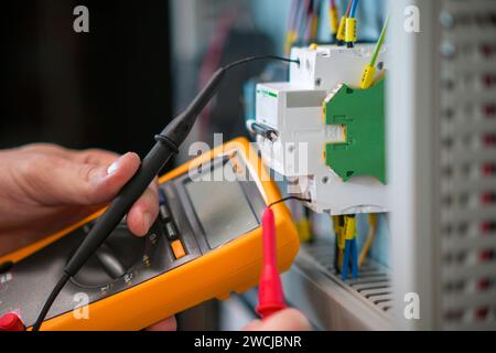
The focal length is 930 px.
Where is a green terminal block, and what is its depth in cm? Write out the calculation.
Pixel: (357, 131)
Endpoints: (356, 88), (358, 175)
Span in pixels = √((358 - 356)² + (175 - 88)²) = 87 px
Real span ≈ 4.3 cm
Depth = focal length · real span / span in pixels = 930 · 4.3 / 87 = 46.0 cm
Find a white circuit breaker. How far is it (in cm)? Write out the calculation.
Pixel: (315, 132)
Endpoints: (306, 49), (335, 214)
Span in pixels = √((335 - 306)² + (214 - 49)²) = 168 px
Real span ≈ 8.3 cm
Depth = focal length · real span / span in pixels = 930 · 8.3 / 168 = 45.9 cm
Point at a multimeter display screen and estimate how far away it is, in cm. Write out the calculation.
Pixel: (220, 210)
Endpoints: (195, 181), (241, 234)
Span in pixels = √((241 - 195)² + (234 - 181)²) = 70 px
Real span ≈ 3.7 cm
Depth = focal length · real span / span in pixels = 930 · 3.7 / 70 = 49.2 cm
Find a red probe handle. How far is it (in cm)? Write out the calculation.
Pixel: (269, 271)
Endpoints: (268, 207), (270, 314)
Span in pixels = √((270 - 268)² + (314 - 207)²) = 107 px
Real span ≈ 4.8 cm
Depth = focal length · real span / span in pixels = 930 · 4.8 / 107 = 41.7 cm
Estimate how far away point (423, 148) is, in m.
0.37
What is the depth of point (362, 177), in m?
0.47
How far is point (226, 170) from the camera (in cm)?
51.9
